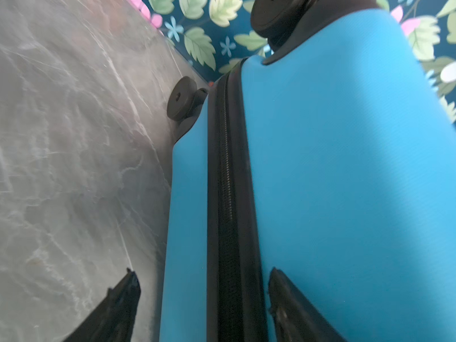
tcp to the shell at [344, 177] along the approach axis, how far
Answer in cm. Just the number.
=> 1.6
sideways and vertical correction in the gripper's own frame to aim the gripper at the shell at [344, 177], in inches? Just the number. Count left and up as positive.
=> [-2.5, 1.8]
